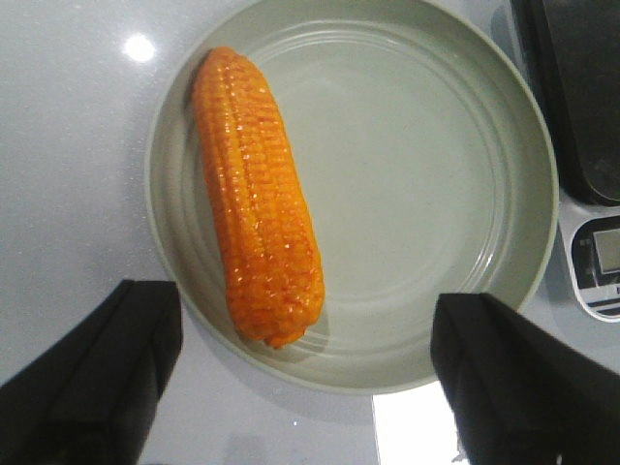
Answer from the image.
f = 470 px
How far should the jaws open to grab the corn? A rough figure will do.
=> About 4 cm, judging by the image.
Judging from the image, how far is the corn at pixel (269, 254) from the scale at pixel (569, 39)? A rough figure will do.
=> The distance is about 19 cm.
Could you tell me how long the corn is in the real world? A rough figure will do.
=> Maybe 13 cm.
Which is further off, the corn or the scale?
=> I think the scale.
